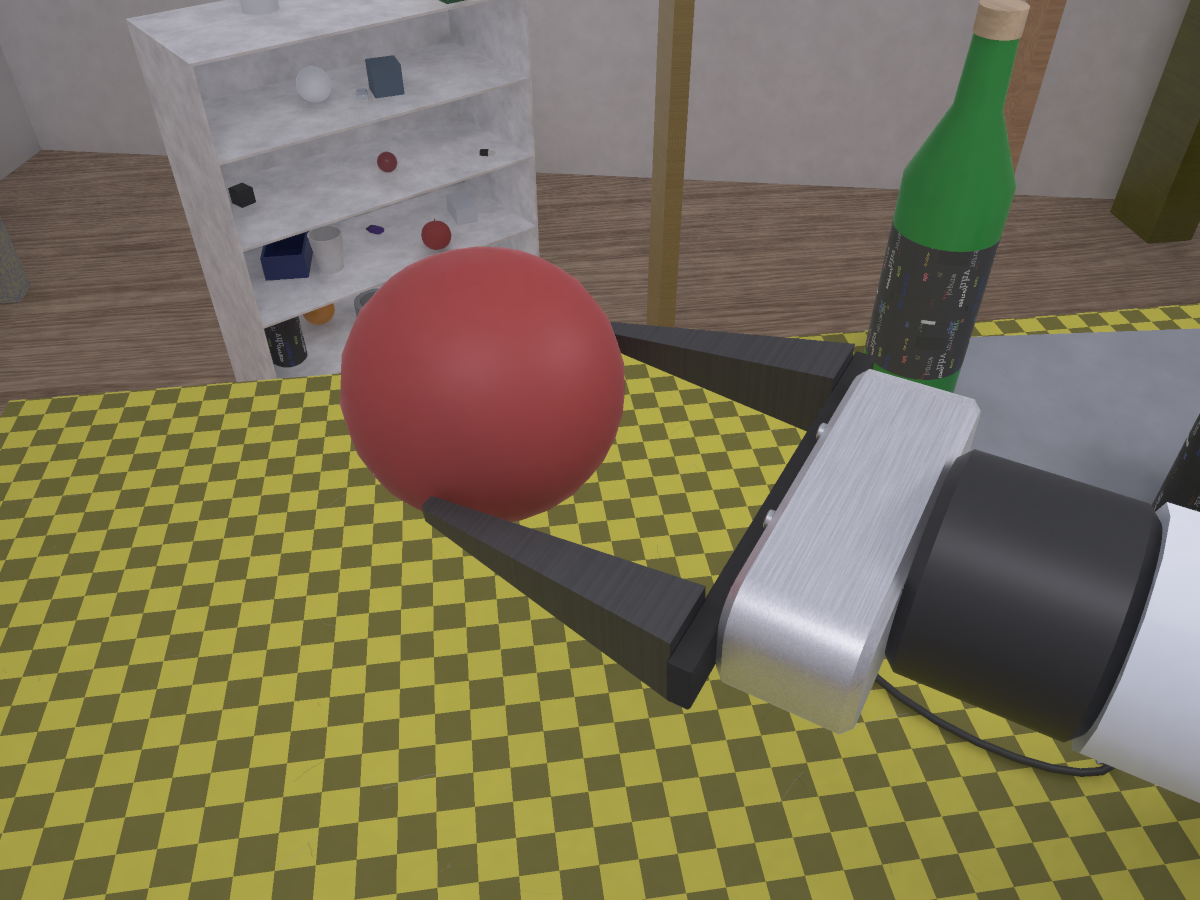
- Say whether the spot at <1167, 796> sits closer to the lens than the bottle at <950, 216> does. Answer yes or no.
= Yes.
- So how far away from us is the spot at <903, 267> in this picture (inches)? Roughly is fine.
= 27
- Which is farther out, the spot at <855, 138> or the spot at <993, 657>?
= spot at <855, 138>
- Does the spot at <1076, 430> lie beyond 20 inches of the camera? Answer yes or no.
= Yes.
- quick q: the spot at <831, 643> farther from cam than the spot at <130, 260>? Answer yes or no.
= No.
- Estimate the real-world distance between the spot at <130, 260> and the bottle at <950, 216>. Answer in inches. Roughly is fine.
= 106
